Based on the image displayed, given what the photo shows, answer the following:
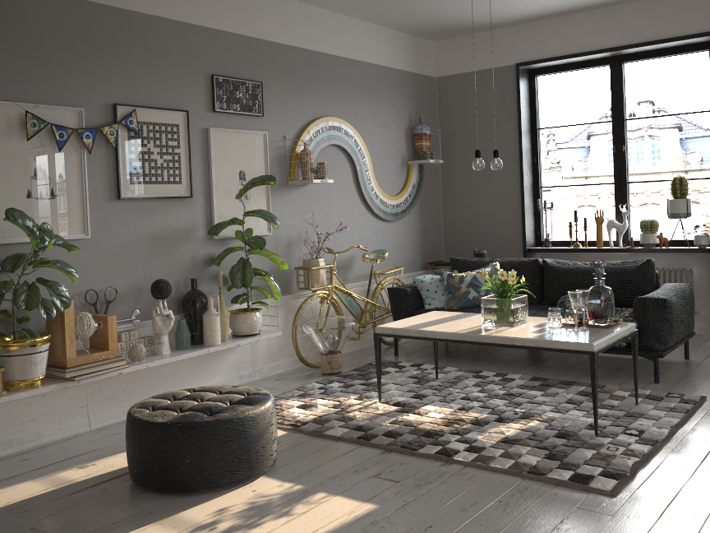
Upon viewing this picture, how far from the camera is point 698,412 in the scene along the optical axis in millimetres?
4222

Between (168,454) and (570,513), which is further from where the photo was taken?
(168,454)

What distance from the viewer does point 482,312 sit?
177 inches

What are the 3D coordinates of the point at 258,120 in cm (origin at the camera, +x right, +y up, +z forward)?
(-75, 113, 560)

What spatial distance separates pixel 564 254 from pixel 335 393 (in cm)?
329

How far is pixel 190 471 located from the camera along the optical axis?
3383 millimetres

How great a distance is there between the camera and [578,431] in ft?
12.9

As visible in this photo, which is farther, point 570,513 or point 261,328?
point 261,328

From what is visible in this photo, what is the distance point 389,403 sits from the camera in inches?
184

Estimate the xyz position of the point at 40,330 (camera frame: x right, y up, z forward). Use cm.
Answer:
(-181, -36, 430)

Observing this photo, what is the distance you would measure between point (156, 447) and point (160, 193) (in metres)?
2.02

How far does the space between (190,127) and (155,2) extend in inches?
34.0

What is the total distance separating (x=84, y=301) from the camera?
4506mm

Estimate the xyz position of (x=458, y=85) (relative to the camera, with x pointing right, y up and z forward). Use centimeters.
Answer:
(109, 189, 746)

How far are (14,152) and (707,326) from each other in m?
5.70

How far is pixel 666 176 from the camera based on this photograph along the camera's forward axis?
3539cm

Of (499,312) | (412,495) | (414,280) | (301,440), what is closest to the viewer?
(412,495)

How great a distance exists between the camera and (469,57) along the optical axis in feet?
24.1

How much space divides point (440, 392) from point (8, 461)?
2584mm

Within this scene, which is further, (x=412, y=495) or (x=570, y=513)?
(x=412, y=495)

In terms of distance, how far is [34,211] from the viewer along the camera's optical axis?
13.8 ft

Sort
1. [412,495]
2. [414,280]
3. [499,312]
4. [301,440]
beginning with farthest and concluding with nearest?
[414,280]
[499,312]
[301,440]
[412,495]

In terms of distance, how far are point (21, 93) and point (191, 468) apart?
2.36 m
